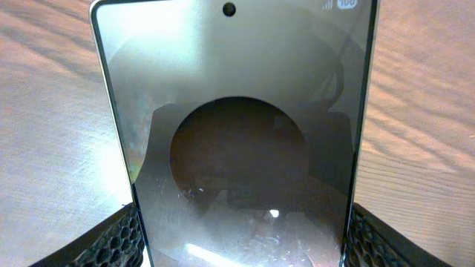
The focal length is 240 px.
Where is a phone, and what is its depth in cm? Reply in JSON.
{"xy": [236, 75], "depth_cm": 7.1}
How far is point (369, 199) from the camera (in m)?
0.24
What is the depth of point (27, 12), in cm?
15.3
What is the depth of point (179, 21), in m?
0.07
